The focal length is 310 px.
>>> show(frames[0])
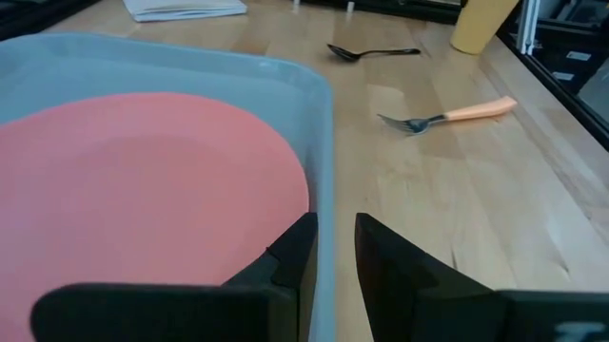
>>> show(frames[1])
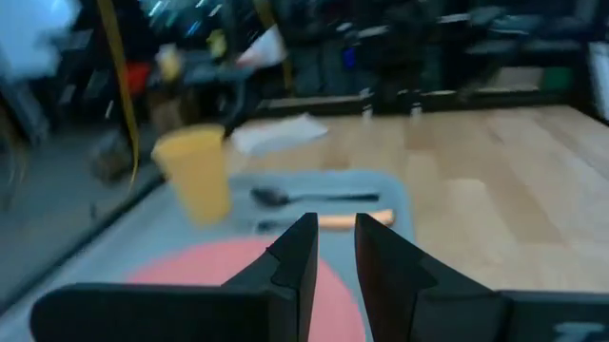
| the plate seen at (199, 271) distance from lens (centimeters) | 30.5 |
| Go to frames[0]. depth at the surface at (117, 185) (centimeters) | 22.7 |
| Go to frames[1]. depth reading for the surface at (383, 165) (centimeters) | 47.0 |
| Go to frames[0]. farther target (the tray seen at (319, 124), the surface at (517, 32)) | surface at (517, 32) |
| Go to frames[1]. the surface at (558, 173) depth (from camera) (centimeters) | 39.1 |
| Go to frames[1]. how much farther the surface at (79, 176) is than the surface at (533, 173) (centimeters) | 164.1 |
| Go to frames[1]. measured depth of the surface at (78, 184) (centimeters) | 192.9 |
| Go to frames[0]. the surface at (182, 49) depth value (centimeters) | 34.5 |
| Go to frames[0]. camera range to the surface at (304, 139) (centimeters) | 29.3 |
